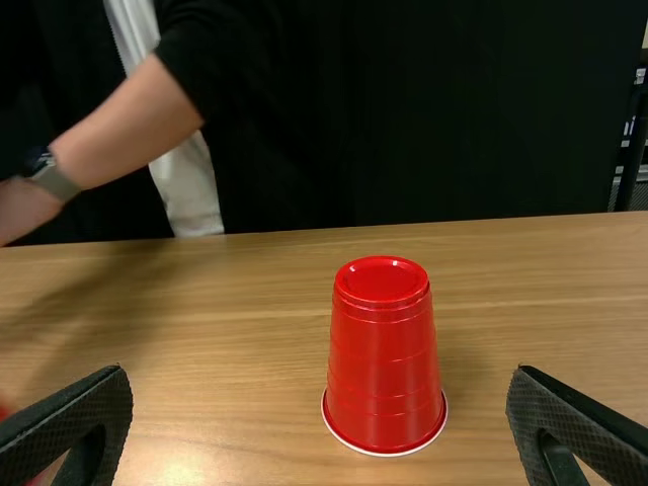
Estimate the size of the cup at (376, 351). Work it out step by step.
Real size ≈ 13.8 cm
Opposite edges: (363, 259), (391, 456)
Size in the image = √((391 - 363)² + (456 - 259)²) = 199 px
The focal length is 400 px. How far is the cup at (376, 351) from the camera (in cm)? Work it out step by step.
Distance = focal length × real size / size in the image = 400 × 13.8 / 199 = 27.7 cm
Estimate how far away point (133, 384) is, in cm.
35.2
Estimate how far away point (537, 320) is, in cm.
38.2
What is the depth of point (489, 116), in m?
0.756
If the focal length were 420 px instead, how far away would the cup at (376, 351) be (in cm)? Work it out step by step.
Distance = focal length × real size / size in the image = 420 × 13.8 / 199 = 29.1 cm
